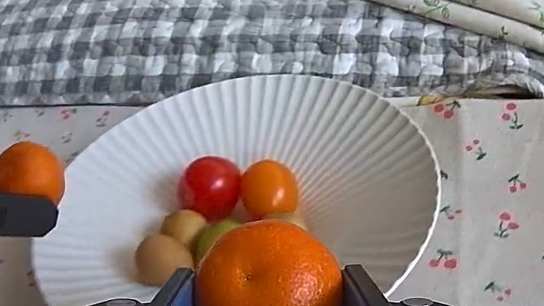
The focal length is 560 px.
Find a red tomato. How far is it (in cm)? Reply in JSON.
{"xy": [211, 186], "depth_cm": 29.6}
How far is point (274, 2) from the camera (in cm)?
43.2
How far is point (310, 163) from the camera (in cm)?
31.8
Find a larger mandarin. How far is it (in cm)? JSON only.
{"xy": [270, 290], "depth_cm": 12.1}
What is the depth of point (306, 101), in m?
0.340
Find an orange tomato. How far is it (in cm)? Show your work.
Location: (270, 188)
Edge pixels: (240, 191), (299, 187)
Span in the image = √((299 − 240)² + (191 − 187)²) = 59 px
Real span ≈ 3.1 cm
Depth = focal length × real span / span in the image = 560 × 3.1 / 59 = 29.4 cm
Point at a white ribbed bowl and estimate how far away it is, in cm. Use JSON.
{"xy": [344, 123], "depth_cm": 32.0}
